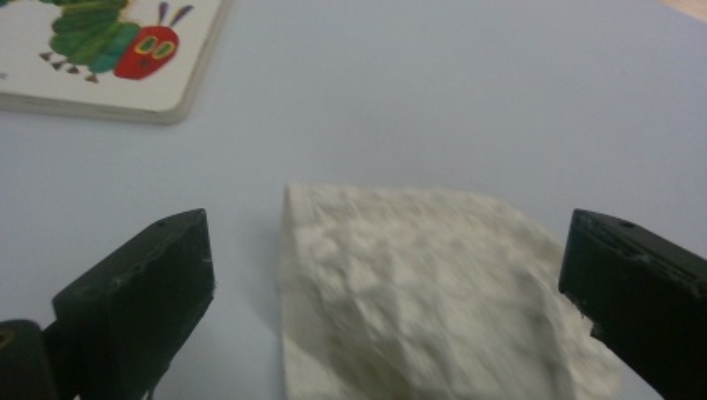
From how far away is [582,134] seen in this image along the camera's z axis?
0.663 ft

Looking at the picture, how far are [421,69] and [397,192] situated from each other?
93mm

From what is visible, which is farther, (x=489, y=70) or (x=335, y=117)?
(x=489, y=70)

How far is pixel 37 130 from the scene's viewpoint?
0.18 meters

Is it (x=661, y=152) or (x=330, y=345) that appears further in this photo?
(x=661, y=152)

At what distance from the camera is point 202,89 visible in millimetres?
200

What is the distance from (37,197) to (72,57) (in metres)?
0.08

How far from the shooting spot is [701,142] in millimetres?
205

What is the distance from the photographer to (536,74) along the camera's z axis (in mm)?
224

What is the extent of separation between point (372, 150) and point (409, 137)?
22mm

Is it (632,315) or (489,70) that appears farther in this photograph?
(489,70)

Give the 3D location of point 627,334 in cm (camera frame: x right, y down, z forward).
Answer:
(5.5, 2.7, 7.1)

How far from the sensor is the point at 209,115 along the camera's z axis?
0.629ft

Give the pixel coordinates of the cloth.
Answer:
(426, 292)

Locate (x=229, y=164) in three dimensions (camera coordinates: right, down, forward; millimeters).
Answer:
(-61, -17, 178)

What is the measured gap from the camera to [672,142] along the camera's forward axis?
204mm

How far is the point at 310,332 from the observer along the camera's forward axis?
5.11 inches

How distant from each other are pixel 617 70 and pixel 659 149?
62 millimetres
